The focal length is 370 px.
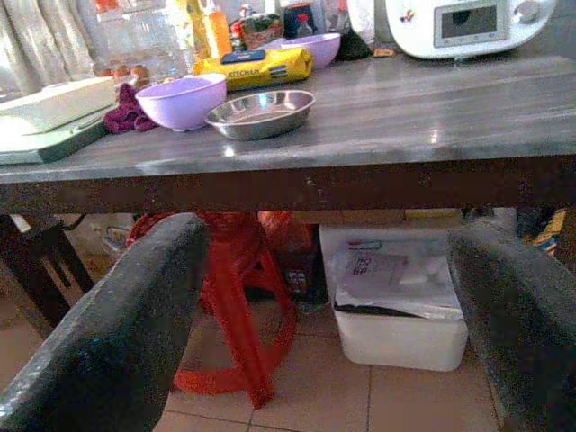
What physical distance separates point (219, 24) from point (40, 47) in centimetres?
67.4

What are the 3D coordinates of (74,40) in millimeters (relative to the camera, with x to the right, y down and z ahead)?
(-647, -521, 1095)

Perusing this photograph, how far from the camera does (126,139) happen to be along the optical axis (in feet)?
1.954

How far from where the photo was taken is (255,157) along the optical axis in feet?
1.437

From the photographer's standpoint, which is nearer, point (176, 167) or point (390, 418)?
point (176, 167)

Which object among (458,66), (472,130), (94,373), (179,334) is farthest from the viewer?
(458,66)

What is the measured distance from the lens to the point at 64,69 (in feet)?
3.823

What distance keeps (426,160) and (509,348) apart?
335mm

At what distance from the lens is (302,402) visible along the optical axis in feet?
3.026

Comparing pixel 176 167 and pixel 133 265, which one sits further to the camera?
pixel 176 167

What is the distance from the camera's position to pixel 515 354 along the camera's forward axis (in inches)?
2.84

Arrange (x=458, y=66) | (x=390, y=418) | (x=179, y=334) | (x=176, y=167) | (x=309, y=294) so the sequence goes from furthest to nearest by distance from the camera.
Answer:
1. (x=309, y=294)
2. (x=390, y=418)
3. (x=458, y=66)
4. (x=176, y=167)
5. (x=179, y=334)

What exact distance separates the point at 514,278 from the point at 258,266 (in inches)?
38.93

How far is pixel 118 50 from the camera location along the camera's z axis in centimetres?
109.0

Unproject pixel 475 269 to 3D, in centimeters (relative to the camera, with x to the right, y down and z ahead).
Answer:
(4.5, 1.4, 8.7)

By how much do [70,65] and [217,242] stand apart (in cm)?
85.5

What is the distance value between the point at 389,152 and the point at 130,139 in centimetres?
42.4

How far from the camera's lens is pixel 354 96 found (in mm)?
591

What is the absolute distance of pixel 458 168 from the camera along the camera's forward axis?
383mm

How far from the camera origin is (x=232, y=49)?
0.907 meters

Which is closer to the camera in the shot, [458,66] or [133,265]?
[133,265]

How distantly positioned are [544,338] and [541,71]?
24.95 inches

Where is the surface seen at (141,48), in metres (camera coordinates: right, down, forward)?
(-0.432, -0.484, 1.067)
